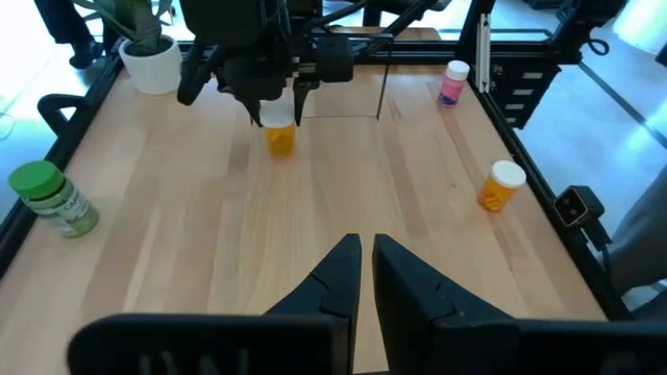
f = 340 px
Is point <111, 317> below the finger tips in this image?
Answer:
yes
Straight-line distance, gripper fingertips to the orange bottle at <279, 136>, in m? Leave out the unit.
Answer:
0.369
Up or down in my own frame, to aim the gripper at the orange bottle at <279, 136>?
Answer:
down
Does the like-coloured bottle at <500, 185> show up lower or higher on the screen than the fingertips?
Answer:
higher
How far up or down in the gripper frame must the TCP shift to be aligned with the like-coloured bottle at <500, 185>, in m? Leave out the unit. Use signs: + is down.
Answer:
0.094
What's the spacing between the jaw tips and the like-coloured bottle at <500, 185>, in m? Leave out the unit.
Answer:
0.408
